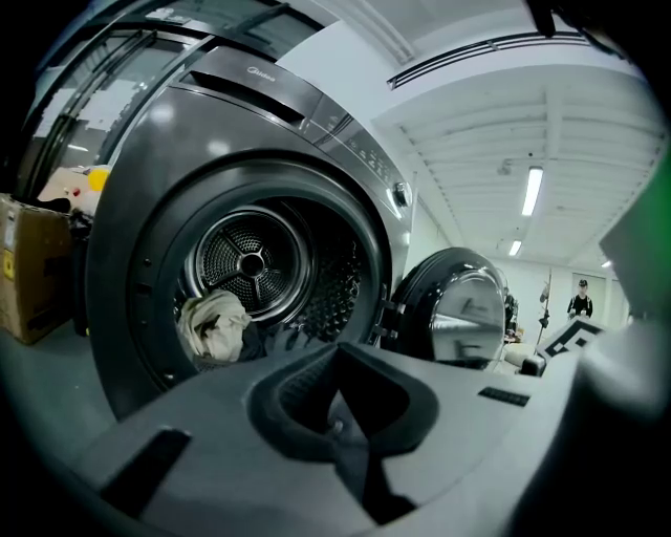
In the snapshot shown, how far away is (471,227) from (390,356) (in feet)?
16.222

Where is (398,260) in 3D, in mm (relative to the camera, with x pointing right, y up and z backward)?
(163, 18, -393)

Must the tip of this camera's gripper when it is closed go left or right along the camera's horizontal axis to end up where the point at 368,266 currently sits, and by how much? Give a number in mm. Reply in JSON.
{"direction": "right", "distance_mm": 66}

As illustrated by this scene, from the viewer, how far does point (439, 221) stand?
3.256 m

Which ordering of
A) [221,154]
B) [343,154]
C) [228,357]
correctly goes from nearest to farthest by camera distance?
[221,154] → [343,154] → [228,357]

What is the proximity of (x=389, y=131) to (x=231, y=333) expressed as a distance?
2453mm

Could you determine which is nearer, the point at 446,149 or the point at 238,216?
the point at 238,216

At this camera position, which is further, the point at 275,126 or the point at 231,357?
the point at 231,357

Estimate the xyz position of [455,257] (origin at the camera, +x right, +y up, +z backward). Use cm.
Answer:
(32.2, 2.8, -36.7)

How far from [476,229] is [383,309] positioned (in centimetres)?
481.8

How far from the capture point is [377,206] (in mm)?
299

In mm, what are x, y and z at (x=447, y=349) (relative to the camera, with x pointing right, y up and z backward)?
(269, -199, -311)

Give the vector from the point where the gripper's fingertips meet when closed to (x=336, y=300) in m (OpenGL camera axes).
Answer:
(-0.008, -0.083, -0.537)

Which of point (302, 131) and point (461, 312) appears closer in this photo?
point (302, 131)

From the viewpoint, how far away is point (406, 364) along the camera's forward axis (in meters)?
0.071

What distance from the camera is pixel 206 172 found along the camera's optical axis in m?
0.129

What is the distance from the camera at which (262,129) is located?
0.149m

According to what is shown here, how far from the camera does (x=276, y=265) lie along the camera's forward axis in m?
0.677

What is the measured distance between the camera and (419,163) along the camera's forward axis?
6.705 ft

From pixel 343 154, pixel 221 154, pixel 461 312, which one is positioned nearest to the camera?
pixel 221 154

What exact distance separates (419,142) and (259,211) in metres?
2.445

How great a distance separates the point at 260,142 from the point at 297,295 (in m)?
0.646

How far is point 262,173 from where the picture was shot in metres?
0.171

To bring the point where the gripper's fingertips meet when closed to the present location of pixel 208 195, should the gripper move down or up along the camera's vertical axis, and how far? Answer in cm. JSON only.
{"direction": "up", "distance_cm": 13.4}

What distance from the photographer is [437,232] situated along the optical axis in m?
3.386

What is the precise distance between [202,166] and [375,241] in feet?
1.043

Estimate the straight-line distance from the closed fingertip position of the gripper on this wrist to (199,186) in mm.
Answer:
214
